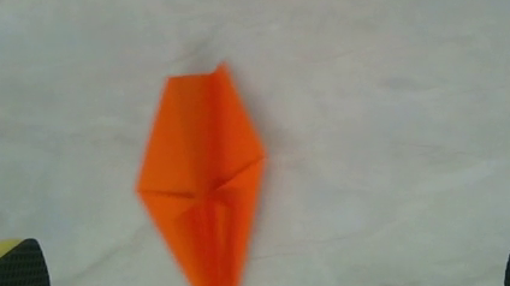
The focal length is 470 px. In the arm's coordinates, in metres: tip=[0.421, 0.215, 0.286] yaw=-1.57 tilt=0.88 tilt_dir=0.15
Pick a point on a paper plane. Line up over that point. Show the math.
Paper plane: pixel (203, 184)
Where the gripper would land: (342, 281)
Error right in the picture ~ -0.105 m
Error up in the picture ~ 0.073 m
Picture right, in the arm's axes = (cos(yaw), sin(yaw)) = (cos(-1.57), sin(-1.57)) = (0.001, -1.000)
Picture up, in the arm's axes = (-sin(yaw), cos(yaw)) = (1.000, 0.001)
Move = error right * picture right + error up * picture up = -0.105 * (0.001, -1.000) + 0.073 * (1.000, 0.001) = (0.073, 0.105) m
Goal = tip + move = (0.421, 0.215) + (0.073, 0.105) = (0.494, 0.320) m
Length of the move = sqrt(0.073**2 + 0.105**2) = 0.128 m
Lined up before moving (within 0.02 m)? 0.128 >= 0.02, so no
